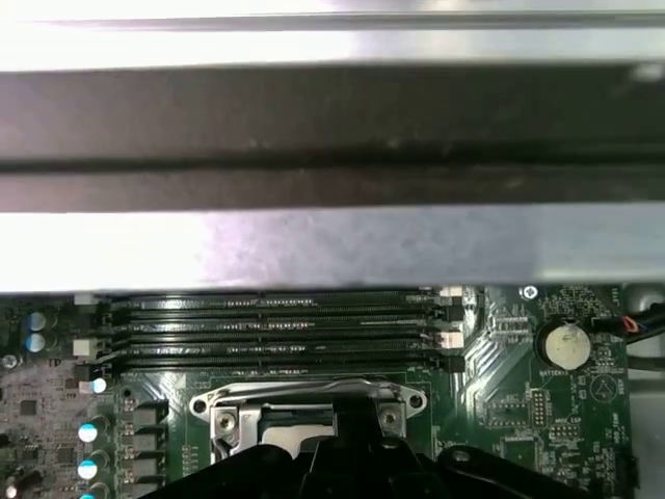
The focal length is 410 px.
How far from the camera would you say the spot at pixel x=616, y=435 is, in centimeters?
18.1 cm
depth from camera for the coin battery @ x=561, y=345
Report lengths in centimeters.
17.7 cm
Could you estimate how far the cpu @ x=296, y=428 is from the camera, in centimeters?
17.1 cm
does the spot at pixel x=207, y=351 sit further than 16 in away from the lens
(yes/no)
no
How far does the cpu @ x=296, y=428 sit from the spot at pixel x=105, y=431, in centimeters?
8.3 cm
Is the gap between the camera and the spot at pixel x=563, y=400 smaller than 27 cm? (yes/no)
yes
